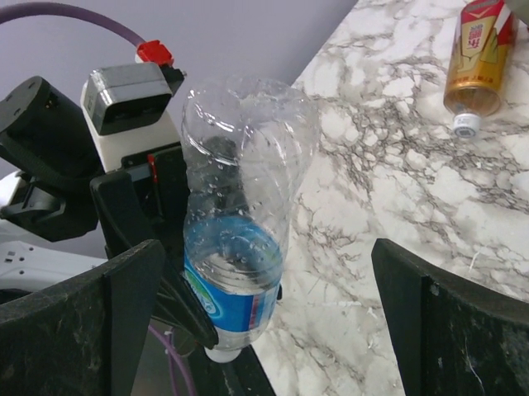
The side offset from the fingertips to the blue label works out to 0.7 inches left.
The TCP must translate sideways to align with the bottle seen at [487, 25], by 10.3 inches right.
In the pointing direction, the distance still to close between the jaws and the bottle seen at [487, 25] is 14.1 inches.
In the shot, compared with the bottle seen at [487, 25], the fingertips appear lower.
